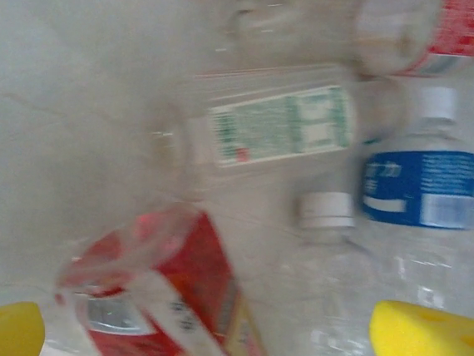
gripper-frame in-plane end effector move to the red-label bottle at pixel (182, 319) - Left: 0.8 cm, down: 2.0 cm
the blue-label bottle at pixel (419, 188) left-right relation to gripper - Right
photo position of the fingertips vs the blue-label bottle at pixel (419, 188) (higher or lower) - Lower
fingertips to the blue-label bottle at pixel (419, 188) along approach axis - 10.8 cm
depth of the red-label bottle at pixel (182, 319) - 11.8 cm
